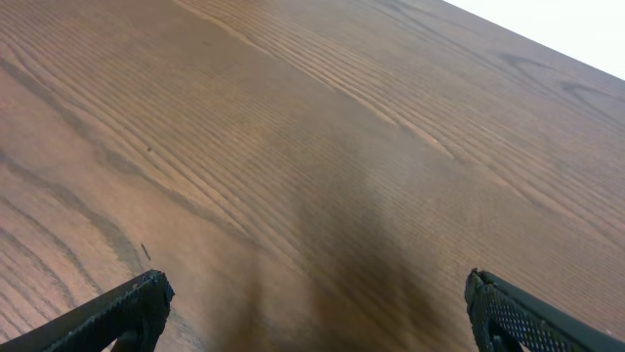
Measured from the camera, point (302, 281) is 20.8 cm away.
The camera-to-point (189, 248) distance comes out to 20.8 cm.
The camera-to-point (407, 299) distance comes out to 21.3 cm.
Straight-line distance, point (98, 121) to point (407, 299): 27.5 cm.
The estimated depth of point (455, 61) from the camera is 41.4 cm.
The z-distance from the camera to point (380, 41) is 41.0 cm.
